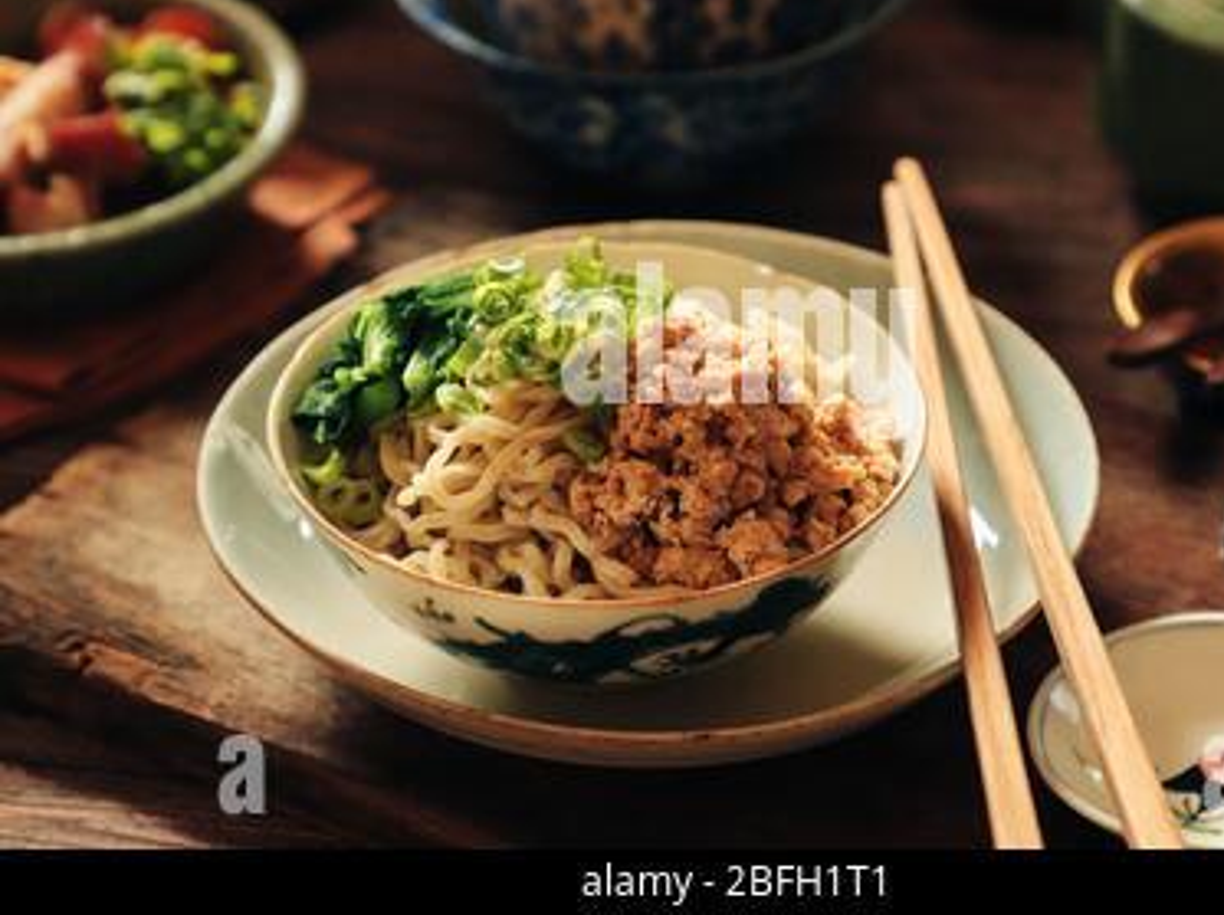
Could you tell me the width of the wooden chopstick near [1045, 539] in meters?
I'd put it at 0.008 m.
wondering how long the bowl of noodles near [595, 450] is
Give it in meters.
Maybe 0.151 m.
